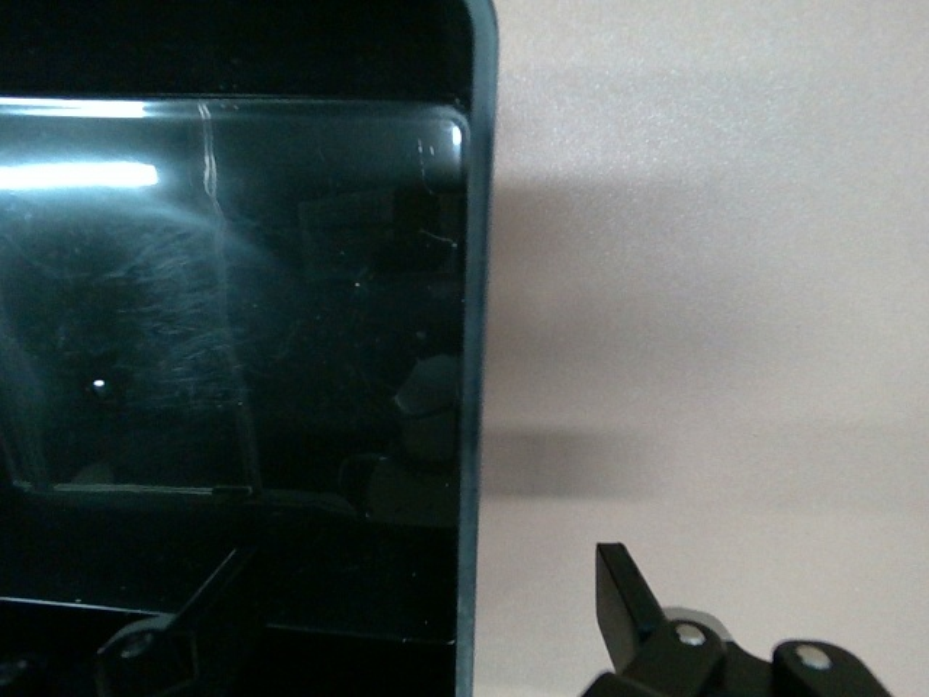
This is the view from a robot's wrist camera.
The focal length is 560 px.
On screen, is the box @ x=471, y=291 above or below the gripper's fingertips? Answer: above
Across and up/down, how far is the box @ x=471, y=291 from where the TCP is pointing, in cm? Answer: 1.1 cm right, 7.7 cm up
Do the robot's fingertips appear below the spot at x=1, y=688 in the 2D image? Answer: no
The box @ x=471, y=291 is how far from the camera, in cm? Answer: 10.5 cm
